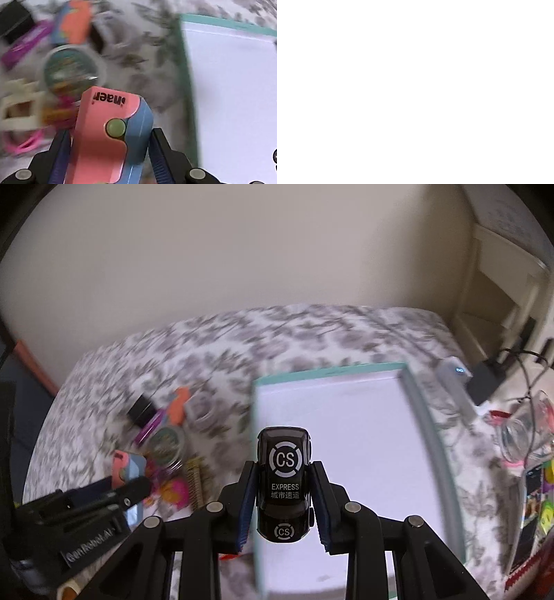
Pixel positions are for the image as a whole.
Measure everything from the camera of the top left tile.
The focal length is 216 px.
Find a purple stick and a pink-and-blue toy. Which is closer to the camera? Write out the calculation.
Purple stick: pixel (25, 46), depth ≈ 24.7 cm
Pink-and-blue toy: pixel (108, 147), depth ≈ 10.6 cm
Compare the depths: 10.6 < 24.7
Closer to the camera: pink-and-blue toy
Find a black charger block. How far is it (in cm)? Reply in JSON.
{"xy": [12, 21], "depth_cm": 23.9}
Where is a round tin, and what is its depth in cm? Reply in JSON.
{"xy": [70, 68], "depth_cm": 22.3}
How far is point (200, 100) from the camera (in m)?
0.249
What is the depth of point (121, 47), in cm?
26.8
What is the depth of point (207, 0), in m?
0.319
